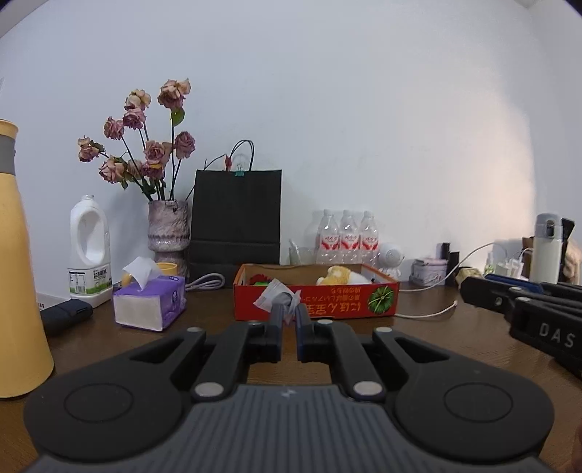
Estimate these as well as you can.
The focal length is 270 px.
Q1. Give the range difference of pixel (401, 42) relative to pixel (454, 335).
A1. 38.0 centimeters

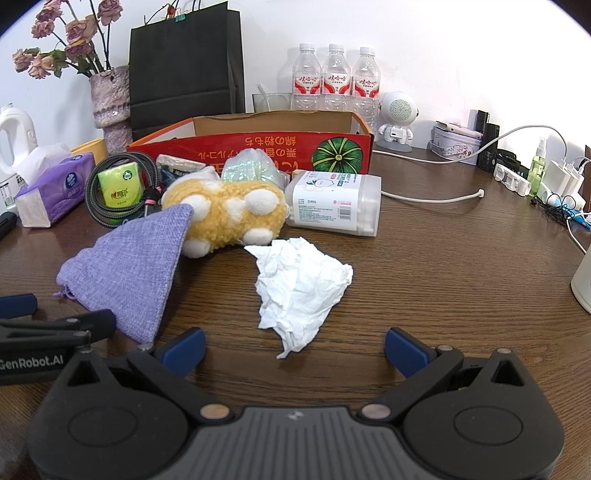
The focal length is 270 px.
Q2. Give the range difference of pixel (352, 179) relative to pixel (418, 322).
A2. 7.4 centimeters

